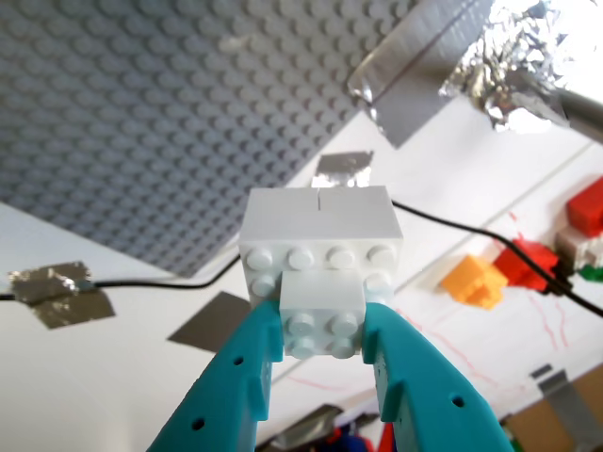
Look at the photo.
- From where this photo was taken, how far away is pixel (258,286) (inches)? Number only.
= 4.8
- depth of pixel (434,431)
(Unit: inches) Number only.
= 2.7
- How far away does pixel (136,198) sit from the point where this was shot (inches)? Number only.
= 6.2
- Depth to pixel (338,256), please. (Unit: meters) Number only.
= 0.112
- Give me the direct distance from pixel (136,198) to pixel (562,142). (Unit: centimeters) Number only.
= 24.3
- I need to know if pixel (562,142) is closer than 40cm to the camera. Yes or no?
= Yes.
